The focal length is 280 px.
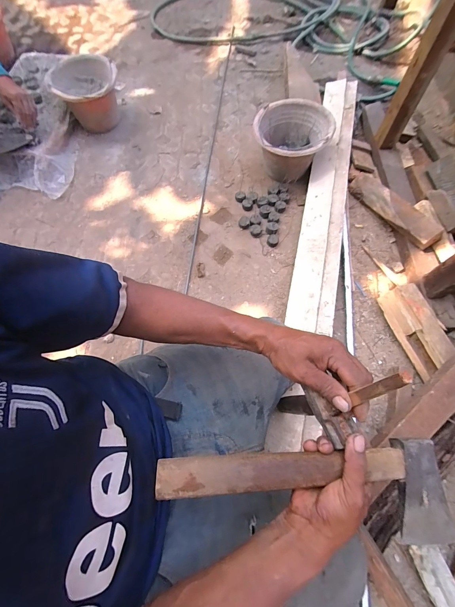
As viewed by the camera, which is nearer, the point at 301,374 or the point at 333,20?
the point at 301,374

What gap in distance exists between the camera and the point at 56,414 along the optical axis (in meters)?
0.223

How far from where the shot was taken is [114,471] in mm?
282

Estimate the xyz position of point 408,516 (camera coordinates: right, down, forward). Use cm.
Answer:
(20.5, 24.1, 31.5)

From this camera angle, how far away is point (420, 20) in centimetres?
113.8

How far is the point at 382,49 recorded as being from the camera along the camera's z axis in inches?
48.02

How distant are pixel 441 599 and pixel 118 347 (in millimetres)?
854

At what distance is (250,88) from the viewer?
3.863ft

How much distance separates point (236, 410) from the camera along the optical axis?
46.1 cm

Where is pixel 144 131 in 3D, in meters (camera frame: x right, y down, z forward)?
(-0.322, -0.667, 1.080)

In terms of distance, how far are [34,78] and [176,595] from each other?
1.611 m

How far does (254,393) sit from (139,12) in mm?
2052

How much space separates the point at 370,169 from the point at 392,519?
0.983m

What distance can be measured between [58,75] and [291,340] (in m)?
1.350

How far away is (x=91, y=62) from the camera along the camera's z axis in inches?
39.59

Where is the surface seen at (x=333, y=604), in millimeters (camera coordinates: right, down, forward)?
(147, 416, 385)

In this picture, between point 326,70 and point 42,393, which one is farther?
point 326,70

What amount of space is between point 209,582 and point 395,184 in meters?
1.067

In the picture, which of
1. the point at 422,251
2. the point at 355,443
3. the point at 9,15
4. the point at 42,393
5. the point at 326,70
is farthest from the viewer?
the point at 9,15

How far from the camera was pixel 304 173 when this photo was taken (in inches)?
35.48

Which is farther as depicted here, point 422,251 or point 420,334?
point 422,251

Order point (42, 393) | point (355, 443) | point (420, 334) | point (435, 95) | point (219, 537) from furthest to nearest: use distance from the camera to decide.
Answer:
1. point (435, 95)
2. point (420, 334)
3. point (219, 537)
4. point (355, 443)
5. point (42, 393)

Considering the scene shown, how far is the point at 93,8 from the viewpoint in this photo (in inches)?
59.03
